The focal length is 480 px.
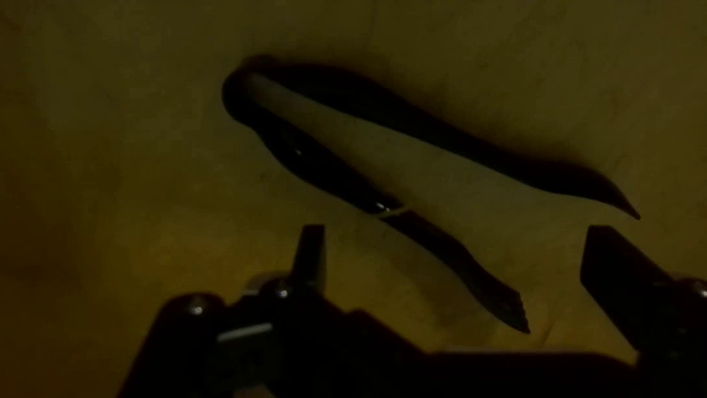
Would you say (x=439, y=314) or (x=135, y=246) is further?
(x=439, y=314)

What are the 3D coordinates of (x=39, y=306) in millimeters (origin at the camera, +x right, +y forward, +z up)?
(-145, 225, -50)

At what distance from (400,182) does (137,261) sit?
4.77 inches

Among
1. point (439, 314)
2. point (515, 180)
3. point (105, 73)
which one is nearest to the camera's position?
point (105, 73)

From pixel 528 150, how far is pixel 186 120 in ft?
0.454

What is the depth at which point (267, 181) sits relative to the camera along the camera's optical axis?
19.8 cm

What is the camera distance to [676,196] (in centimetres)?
21.1

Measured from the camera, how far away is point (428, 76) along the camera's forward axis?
0.593 ft

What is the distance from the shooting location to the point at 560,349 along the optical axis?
252 millimetres

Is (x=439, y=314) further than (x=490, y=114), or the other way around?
(x=439, y=314)

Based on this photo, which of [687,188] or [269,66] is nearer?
[269,66]

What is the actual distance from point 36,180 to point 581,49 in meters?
0.220

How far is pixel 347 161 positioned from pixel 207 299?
9.8 cm

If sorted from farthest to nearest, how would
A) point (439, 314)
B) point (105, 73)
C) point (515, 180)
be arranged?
point (439, 314) > point (515, 180) > point (105, 73)

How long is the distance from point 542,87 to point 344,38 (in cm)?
8.0

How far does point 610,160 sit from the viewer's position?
202mm

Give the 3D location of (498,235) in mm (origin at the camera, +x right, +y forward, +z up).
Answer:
(66, 218, -17)

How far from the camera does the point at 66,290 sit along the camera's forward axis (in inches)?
8.70

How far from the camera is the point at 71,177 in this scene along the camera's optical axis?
195 millimetres

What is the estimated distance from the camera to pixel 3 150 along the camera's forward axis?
0.189m

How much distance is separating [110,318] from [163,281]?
3.5 cm

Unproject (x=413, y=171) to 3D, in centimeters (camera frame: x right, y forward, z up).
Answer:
(2.5, 20.0, 1.2)

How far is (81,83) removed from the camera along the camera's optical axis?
0.579 ft
